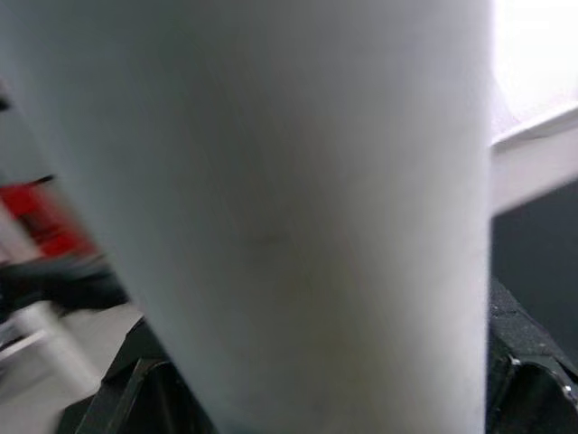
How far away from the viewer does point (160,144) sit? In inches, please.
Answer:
Approx. 1.5 inches.
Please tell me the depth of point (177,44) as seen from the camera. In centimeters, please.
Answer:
Approx. 3.4 centimeters.
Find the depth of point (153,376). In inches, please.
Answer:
Approx. 2.4 inches.
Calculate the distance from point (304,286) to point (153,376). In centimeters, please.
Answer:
Approx. 3.4 centimeters.
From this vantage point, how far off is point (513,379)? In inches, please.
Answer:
Approx. 2.3 inches.
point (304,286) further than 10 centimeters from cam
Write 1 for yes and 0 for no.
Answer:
0
